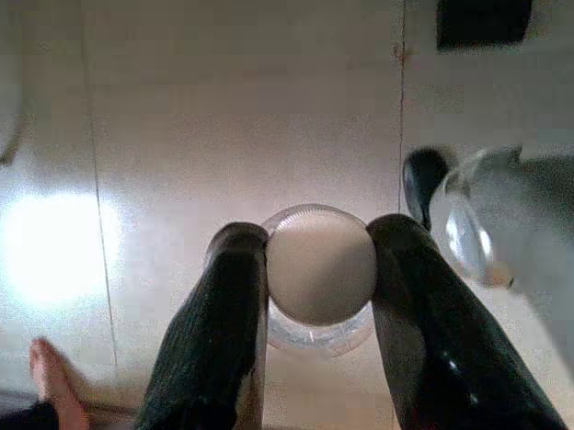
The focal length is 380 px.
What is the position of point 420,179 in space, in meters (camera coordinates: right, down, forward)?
(0.198, -0.053, 0.554)

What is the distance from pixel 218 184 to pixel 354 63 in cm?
31.0

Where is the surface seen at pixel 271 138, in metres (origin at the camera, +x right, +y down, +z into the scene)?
(-0.026, -0.132, 0.648)

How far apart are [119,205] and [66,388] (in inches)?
16.16

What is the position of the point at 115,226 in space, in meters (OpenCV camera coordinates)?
(-0.342, 0.023, 0.751)

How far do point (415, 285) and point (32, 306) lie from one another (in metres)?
0.97

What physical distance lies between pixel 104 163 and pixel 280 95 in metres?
0.37

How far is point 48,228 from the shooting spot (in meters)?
0.79

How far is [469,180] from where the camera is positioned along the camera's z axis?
0.27m

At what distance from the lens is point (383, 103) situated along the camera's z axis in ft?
1.96

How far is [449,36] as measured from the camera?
0.55 m

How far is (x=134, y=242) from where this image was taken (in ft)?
2.45

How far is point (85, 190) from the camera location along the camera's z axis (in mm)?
755

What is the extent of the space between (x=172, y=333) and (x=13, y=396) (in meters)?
1.08

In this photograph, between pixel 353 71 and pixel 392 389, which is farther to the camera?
pixel 353 71

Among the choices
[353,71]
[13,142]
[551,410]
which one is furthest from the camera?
[13,142]

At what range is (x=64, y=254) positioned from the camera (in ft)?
2.59

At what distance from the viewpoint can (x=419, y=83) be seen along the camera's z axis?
579mm

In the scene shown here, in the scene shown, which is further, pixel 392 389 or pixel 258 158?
pixel 258 158

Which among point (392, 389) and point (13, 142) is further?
point (13, 142)

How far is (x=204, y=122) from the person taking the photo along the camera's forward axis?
67.4cm

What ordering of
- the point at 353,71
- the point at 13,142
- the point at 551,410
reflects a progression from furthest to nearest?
the point at 13,142
the point at 353,71
the point at 551,410

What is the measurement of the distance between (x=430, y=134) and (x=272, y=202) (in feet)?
0.92
